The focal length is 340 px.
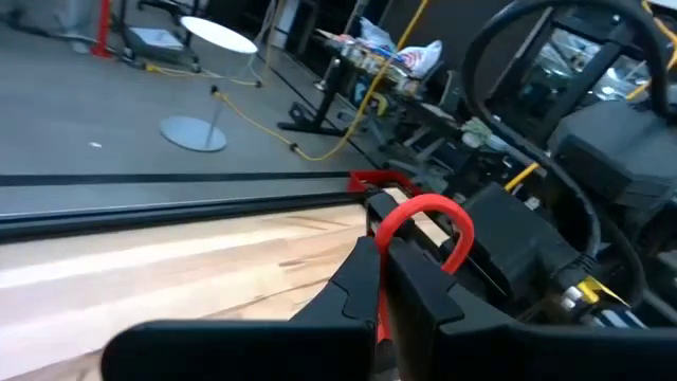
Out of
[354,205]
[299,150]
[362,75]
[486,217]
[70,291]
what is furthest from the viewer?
[299,150]

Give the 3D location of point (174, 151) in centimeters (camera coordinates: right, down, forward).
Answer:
(-99.5, -24.9, 202.6)

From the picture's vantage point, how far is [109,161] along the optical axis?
67.49 inches

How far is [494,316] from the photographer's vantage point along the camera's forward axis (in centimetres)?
5.9

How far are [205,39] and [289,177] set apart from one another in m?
0.988

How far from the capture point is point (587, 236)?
0.192m

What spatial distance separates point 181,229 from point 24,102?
6.752 ft

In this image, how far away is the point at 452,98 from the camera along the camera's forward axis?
2.789 m

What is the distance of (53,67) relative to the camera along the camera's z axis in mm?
2187

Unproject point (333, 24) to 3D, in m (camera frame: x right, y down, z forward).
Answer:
(-0.105, -2.210, 4.466)

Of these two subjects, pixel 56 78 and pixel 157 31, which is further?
pixel 157 31

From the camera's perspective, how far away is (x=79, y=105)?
1.976 meters

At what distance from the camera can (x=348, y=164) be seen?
118.12 inches

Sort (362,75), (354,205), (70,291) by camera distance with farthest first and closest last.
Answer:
(362,75) → (354,205) → (70,291)

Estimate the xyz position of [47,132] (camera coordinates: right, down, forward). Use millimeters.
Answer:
(-1462, -303, 1683)

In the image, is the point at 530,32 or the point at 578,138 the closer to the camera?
the point at 578,138

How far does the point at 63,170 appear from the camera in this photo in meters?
1.533

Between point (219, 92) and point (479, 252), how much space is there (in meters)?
3.139

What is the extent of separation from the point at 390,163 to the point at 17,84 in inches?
104.14

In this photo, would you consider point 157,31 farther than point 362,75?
Yes

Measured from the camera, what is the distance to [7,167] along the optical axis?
1.420 m

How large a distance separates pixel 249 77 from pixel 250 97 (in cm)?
56.2

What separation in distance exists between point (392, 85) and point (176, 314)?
2103 millimetres
